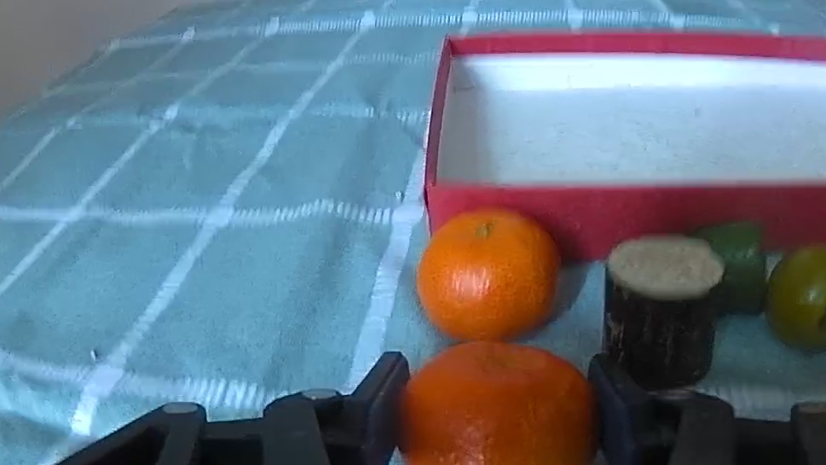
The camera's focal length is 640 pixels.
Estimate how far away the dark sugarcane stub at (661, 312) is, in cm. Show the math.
Real span ≈ 3.1 cm
Opposite edges: (604, 309), (715, 315)
Span in the image = √((715 − 604)² + (315 − 309)²) = 111 px
Depth = focal length × real span ÷ span in the image = 640 × 3.1 ÷ 111 = 17.9 cm
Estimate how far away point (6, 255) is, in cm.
24.0
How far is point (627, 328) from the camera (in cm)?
17.2
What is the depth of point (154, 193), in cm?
28.7
